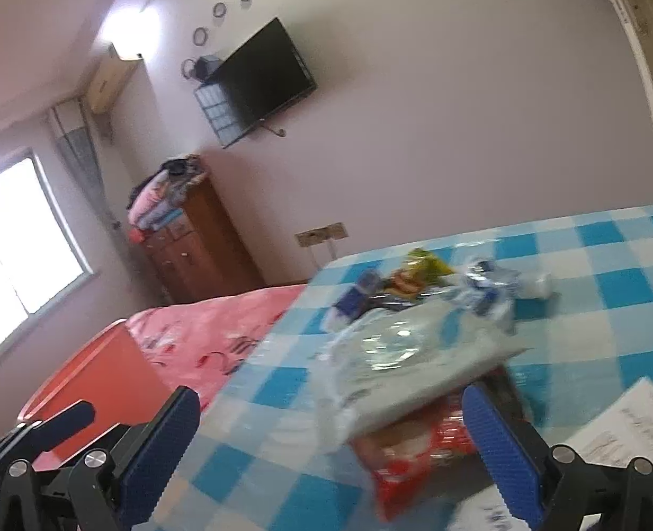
1. From the camera, how far is the large pale plastic bag at pixel (411, 365)? (in mm)
It's 188 millimeters away.
2. The red snack packet at pixel (417, 444) is how far from the camera? (in mm)
It's 155 millimeters away.
3. The point at (242, 264) is how far from the camera? (in mm)
Depth: 2206 millimeters.
4. How far is the point at (453, 511) from me, looking through this camera? (in mm)
I'd estimate 139 millimeters.
5. Does the gap between the lens and the point at (358, 314) exceed 540 millimeters? Write 1 for yes and 0 for no.
0
6. What's the distance from my viewpoint to the point at (366, 488)? (in mm)
Roughly 180 millimeters from the viewpoint.
7. From the camera, how far is the point at (134, 440)? (in mm)
The point at (134, 440) sits about 73 millimeters away.
8. Along the viewing direction, how far away is the point at (116, 198)? (in mm)
Around 2460 millimeters.
